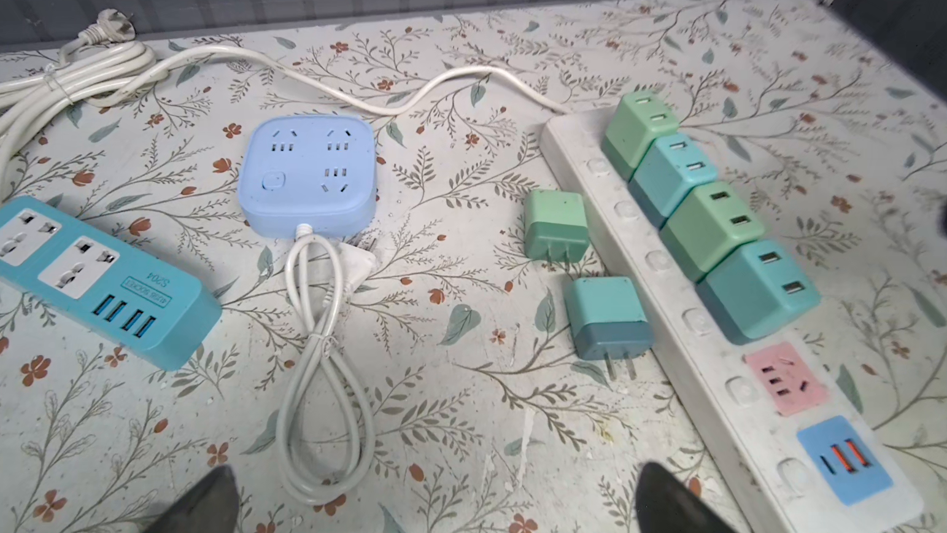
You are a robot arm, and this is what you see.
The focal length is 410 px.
In the camera's view, which direction should the gripper travel to get farther from the turquoise power strip at (126, 293), right or left?
(A) right
(B) left
A
If the turquoise power strip at (126, 293) were stacked directly on top of the white power strip at (805, 524), which way would the turquoise power strip at (126, 293) have to shift sideways in the image: left or right?
(A) left
(B) right
B
Would shoving the white power strip at (805, 524) rightward bring it closer to the middle of the picture?
(A) no
(B) yes
A
If I want to set a napkin beside the free pink socket on the side facing the pale blue square socket block at (604, 311), which side of the free pink socket is that in the image, left or right?
(A) right
(B) left
B
Scanning the photo bottom row first and moving up, which gets encountered later, the pale blue square socket block at (604, 311) or the white power strip at (805, 524)?
(A) the pale blue square socket block
(B) the white power strip
A
